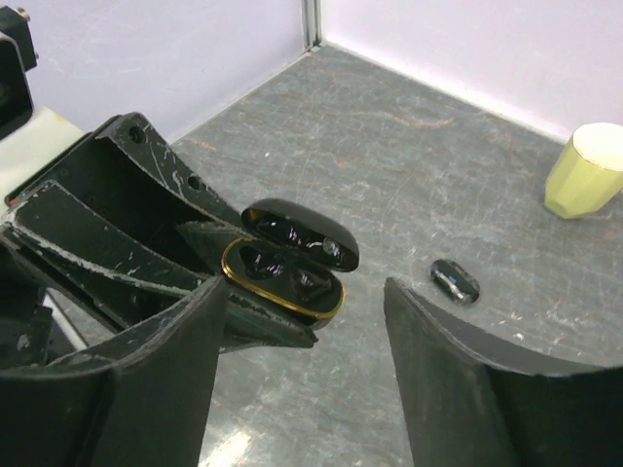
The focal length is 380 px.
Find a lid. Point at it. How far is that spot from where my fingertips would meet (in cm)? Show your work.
Where the fingertips would meet: at (304, 287), depth ≈ 14.9 cm
Lid: at (279, 221), depth ≈ 15.9 cm
Ahead = object depth − fingertip depth = 15.9 − 14.9 = 1.0 cm
Right of the fingertips ≈ -1.0 cm
Down from the fingertips ≈ -2.6 cm
Total distance = √(ahead² + right² + down²) = √(1.0² + (-1.0)² + (-2.6)²) = 3.0 cm
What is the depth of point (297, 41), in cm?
86.8
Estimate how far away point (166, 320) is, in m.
0.101
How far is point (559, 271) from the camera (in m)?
0.486
